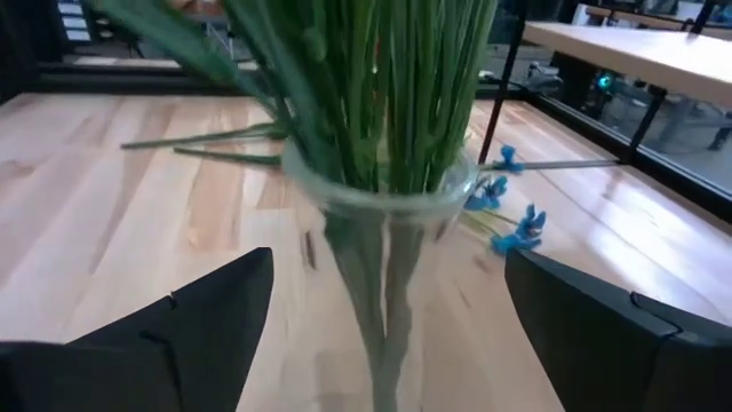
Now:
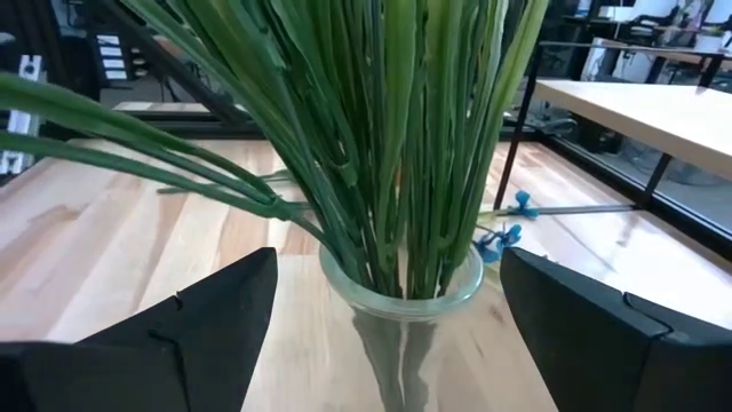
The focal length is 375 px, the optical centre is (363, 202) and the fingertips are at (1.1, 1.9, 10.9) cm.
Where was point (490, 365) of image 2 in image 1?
[477, 316]
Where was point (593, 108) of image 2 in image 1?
[583, 45]
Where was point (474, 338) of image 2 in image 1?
[458, 288]
